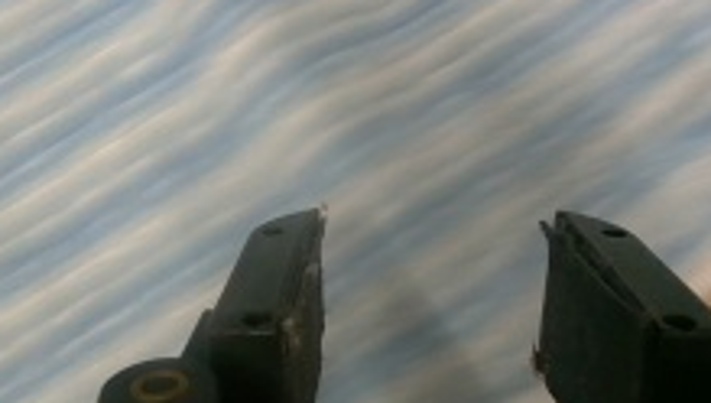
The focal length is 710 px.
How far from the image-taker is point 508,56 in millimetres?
161

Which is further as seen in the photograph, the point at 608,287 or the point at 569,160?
the point at 569,160

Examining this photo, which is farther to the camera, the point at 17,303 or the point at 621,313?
the point at 17,303

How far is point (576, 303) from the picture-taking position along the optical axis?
3.51 inches

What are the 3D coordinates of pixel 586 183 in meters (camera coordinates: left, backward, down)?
(-0.051, -0.156, -0.004)

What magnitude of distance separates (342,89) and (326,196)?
0.080 ft

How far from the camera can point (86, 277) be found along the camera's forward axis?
147 millimetres

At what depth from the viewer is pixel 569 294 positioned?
9.2cm

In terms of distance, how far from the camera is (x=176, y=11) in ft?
0.519

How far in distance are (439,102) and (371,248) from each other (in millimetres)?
36

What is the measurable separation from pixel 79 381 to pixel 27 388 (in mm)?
10

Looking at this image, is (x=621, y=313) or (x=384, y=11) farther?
(x=384, y=11)

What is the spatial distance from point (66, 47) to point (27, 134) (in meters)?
0.021

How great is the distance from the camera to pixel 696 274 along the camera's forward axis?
154 mm

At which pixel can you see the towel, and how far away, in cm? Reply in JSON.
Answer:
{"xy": [170, 47], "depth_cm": 15.7}

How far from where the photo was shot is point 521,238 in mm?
153

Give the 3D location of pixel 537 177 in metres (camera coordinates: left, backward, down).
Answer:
(-0.040, -0.156, -0.005)

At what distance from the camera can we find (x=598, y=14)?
0.164 m
